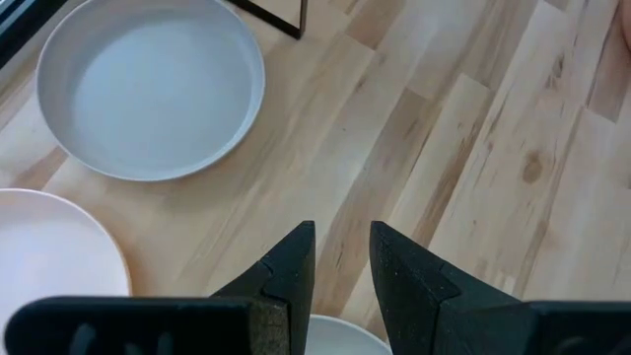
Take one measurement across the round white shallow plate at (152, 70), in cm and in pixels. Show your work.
Actual span ≈ 18.5 cm
Opposite edges: (36, 90), (263, 90)
Span in the image = 263 - 36 = 227 px
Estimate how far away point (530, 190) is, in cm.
31.6
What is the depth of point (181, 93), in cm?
29.2
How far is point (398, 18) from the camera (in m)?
0.341
